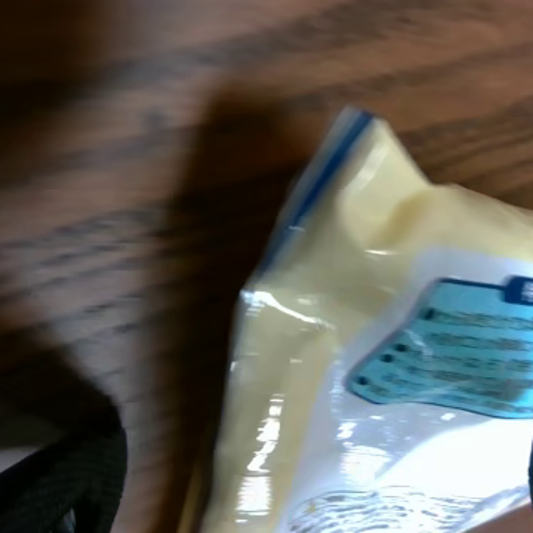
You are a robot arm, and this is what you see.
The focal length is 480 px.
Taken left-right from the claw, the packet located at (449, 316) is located 2 cm right.
